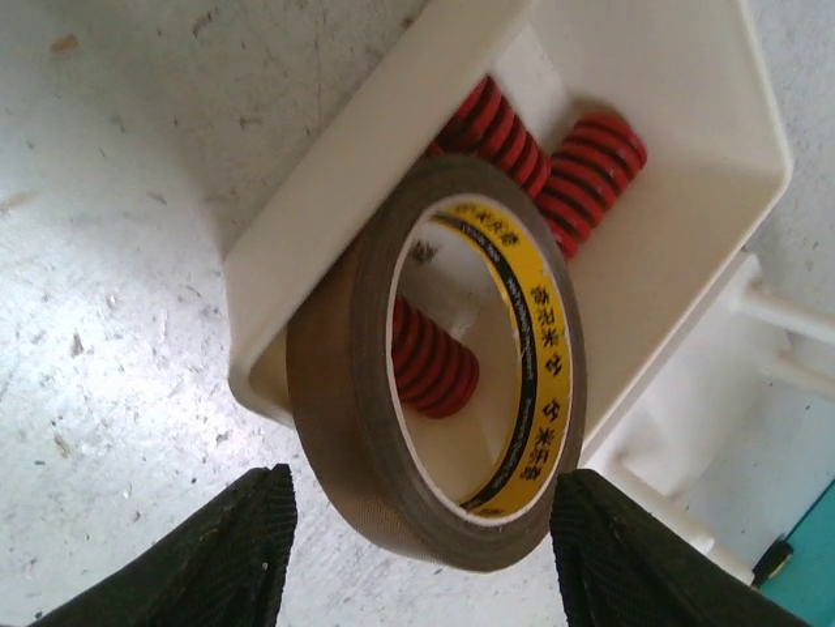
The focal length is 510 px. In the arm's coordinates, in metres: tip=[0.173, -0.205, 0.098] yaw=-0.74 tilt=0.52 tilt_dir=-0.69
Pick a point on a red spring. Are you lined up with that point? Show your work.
Red spring: at (436, 369)
Where the gripper would land: (415, 481)
Gap right in the picture ≈ 0.040 m
Gap up in the picture ≈ -0.015 m (measured in the arm's xy plane; from this camera angle, the point appears above the landing spot)
Picture right, in the arm's axes = (cos(yaw), sin(yaw)) = (cos(-0.74), sin(-0.74)) = (0.738, -0.674)
Picture up, in the arm's axes = (-sin(yaw), cos(yaw)) = (0.674, 0.738)
Move = gap right × picture right + gap up × picture up = 0.040 × (0.738, -0.674) + (-0.015) × (0.674, 0.738) = (0.019, -0.038) m
Target = tip + move = (0.173, -0.205) + (0.019, -0.038) = (0.192, -0.243) m
Length of the move = √(0.019² + (-0.038)²) = 0.042 m
Lined up (within 0.02 m)? 0.042 ≥ 0.02, so no
